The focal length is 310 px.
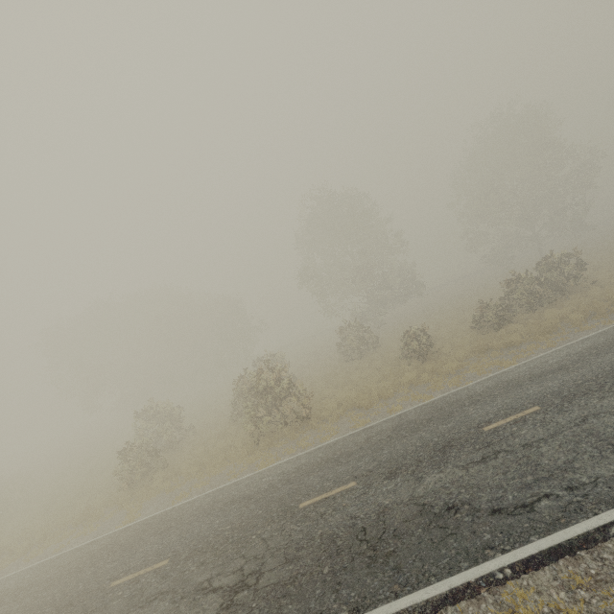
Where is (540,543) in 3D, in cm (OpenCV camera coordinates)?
(411, 416, 541)

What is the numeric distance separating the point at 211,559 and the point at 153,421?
14475 millimetres

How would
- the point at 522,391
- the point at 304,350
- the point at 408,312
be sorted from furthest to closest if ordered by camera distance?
1. the point at 304,350
2. the point at 408,312
3. the point at 522,391

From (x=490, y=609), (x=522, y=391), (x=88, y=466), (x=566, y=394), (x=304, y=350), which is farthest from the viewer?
(x=304, y=350)

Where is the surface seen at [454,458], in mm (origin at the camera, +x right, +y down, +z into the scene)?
(4002, 4107, 8344)

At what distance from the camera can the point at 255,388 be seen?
16.1 meters

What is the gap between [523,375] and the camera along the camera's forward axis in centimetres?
1144

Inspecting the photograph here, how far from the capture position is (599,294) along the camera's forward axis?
17.1m

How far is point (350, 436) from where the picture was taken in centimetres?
1220

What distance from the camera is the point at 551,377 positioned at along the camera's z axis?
34.3 feet

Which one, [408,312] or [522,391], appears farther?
[408,312]

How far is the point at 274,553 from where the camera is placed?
24.7 ft

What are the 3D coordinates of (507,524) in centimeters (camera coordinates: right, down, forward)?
(389, 422, 596)

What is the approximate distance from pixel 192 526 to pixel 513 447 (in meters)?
10.1

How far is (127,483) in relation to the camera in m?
16.0

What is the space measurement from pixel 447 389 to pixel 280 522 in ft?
28.5

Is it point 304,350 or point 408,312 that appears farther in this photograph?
point 304,350

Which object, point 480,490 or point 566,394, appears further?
point 566,394

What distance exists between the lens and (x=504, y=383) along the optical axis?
11.4m

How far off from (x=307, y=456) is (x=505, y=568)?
25.2 ft
